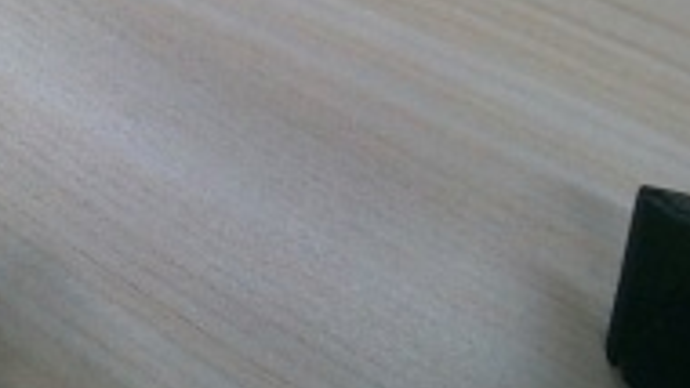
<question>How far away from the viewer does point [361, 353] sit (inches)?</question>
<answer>About 4.1 inches.</answer>
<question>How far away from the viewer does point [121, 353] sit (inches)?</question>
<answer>About 3.9 inches.</answer>
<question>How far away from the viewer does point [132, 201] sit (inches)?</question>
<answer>About 4.2 inches.</answer>
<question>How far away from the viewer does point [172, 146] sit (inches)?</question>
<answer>About 4.4 inches.</answer>
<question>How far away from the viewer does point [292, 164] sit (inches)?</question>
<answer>About 4.5 inches.</answer>
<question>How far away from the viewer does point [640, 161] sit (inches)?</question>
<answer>About 4.9 inches.</answer>
